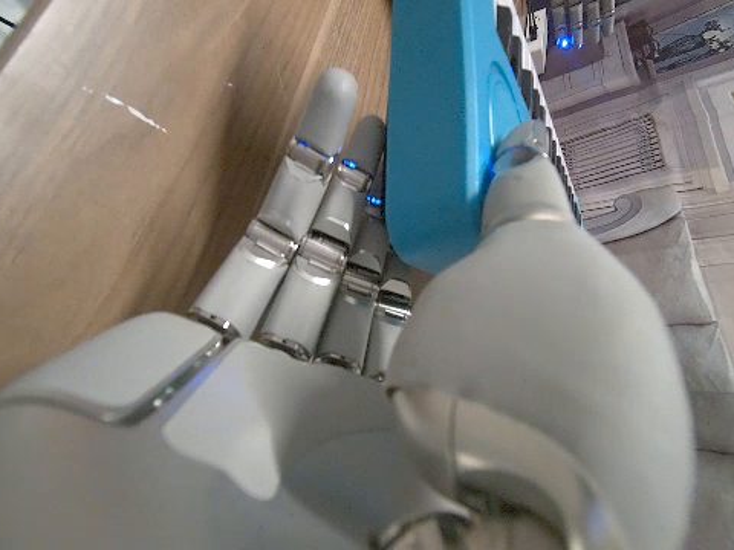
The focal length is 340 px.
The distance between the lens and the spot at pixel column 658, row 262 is 59.1 centimetres.
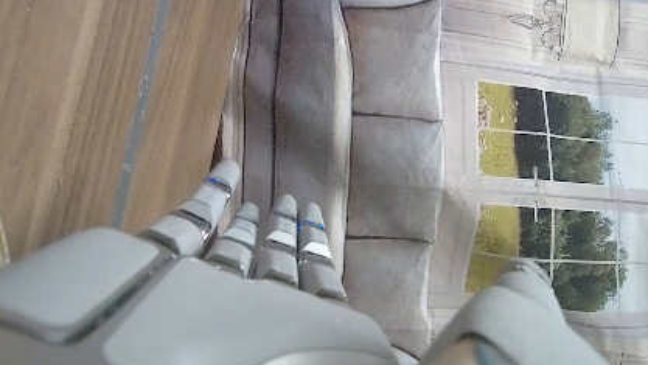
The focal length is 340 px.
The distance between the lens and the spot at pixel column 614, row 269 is 57.3 centimetres.
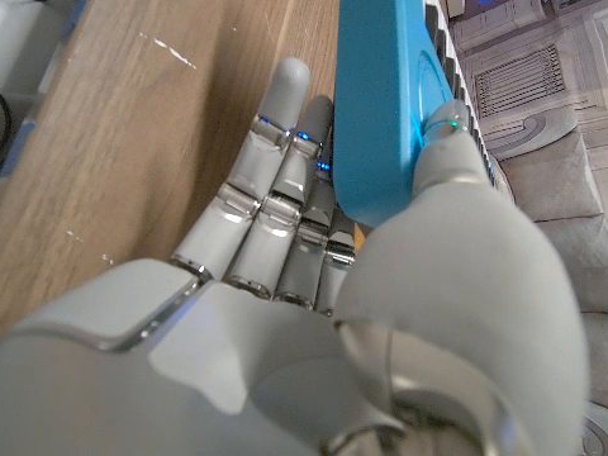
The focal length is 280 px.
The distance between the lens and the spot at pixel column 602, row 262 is 48.7 centimetres.
